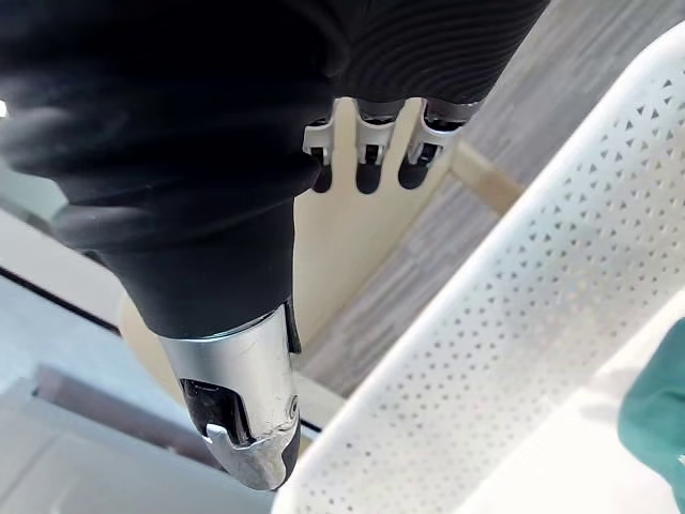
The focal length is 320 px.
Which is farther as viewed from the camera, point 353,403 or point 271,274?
point 353,403

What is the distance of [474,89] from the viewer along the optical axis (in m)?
0.09

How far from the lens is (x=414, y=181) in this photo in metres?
0.16

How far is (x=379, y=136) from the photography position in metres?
0.15

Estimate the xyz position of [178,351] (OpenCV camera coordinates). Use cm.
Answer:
(-3.3, 1.7, 6.8)

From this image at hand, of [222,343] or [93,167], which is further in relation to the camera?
[222,343]

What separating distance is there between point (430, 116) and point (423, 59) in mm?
41

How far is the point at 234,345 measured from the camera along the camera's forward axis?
6.9 cm

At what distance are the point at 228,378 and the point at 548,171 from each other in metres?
0.20

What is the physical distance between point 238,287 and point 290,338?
0.97 inches

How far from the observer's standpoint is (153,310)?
0.06 meters

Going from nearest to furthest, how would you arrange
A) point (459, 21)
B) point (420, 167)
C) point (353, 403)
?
point (459, 21), point (420, 167), point (353, 403)

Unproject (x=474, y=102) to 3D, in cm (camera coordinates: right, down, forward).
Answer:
(4.3, -5.1, 10.0)

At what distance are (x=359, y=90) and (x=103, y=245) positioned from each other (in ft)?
0.23

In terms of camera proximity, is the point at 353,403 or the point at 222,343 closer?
the point at 222,343

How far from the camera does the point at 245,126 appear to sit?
4.8 cm

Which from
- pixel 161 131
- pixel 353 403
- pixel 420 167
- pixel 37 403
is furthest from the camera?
pixel 37 403

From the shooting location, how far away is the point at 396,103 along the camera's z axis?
0.11 meters

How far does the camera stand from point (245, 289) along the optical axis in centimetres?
6.4

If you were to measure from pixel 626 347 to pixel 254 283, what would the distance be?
236 mm

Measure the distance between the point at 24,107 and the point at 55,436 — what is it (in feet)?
1.76

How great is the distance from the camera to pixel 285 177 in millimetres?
56

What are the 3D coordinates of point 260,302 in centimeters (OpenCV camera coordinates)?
(-1.5, 0.7, 6.7)
